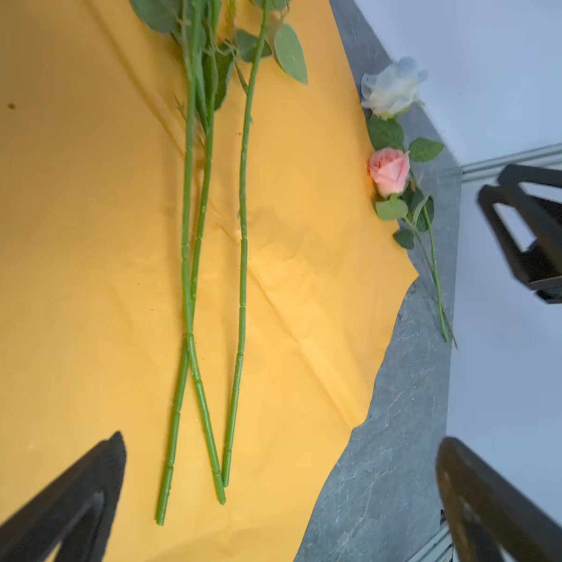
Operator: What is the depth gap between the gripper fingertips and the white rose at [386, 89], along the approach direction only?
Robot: 0.380 metres
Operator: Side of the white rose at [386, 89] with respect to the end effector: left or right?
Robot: right
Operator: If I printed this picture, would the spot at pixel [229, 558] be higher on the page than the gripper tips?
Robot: no
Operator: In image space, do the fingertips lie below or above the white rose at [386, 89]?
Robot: below
